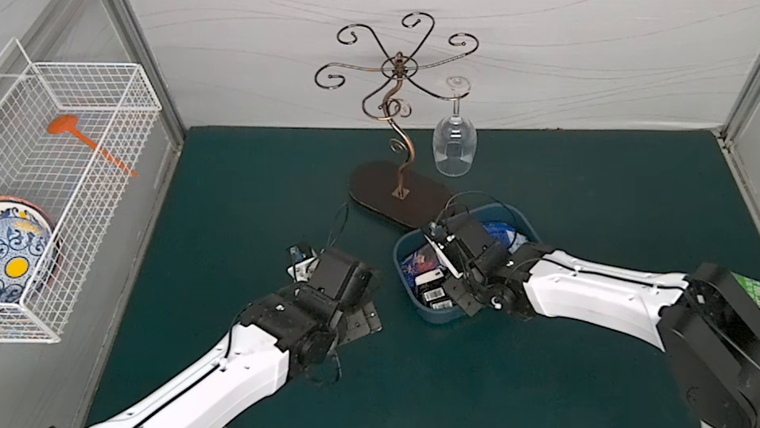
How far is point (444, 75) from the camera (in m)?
0.846
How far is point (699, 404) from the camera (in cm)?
52.3
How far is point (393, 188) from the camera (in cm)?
110.8
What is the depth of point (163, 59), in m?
1.114
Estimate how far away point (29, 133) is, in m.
0.767
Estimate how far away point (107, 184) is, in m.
0.694
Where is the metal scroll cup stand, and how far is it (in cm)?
(403, 192), 111.1 cm
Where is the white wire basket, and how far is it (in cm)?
(5, 223), 63.1 cm
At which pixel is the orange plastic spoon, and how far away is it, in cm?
(65, 123), 79.4 cm
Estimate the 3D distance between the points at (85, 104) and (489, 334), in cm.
69.4
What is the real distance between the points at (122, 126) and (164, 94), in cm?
46.5
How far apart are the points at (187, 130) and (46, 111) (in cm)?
44.0
